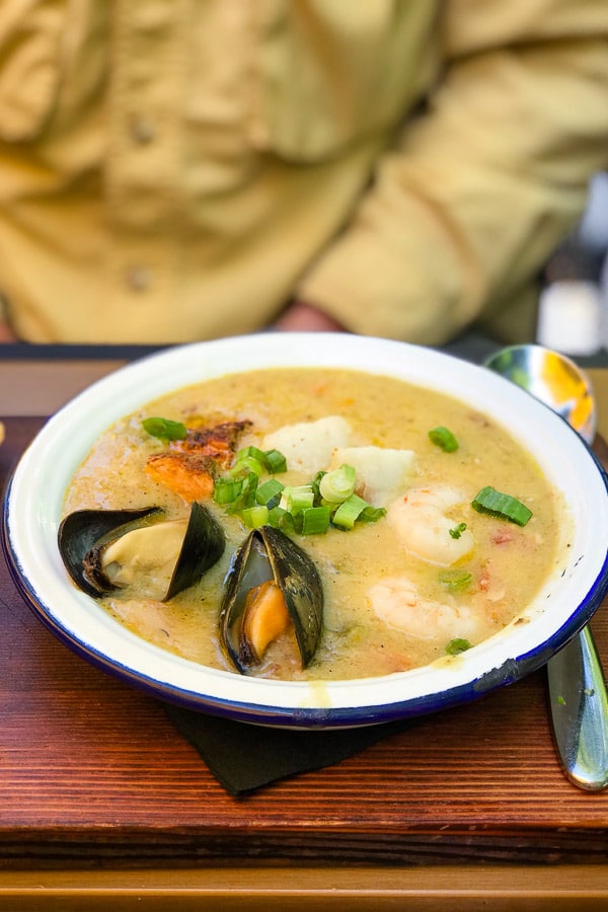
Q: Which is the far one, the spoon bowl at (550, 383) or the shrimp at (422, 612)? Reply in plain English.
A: Farther: the spoon bowl
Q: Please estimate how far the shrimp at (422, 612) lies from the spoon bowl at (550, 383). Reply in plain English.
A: About 17.5 cm.
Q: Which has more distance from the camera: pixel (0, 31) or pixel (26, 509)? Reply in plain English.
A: I think pixel (0, 31).
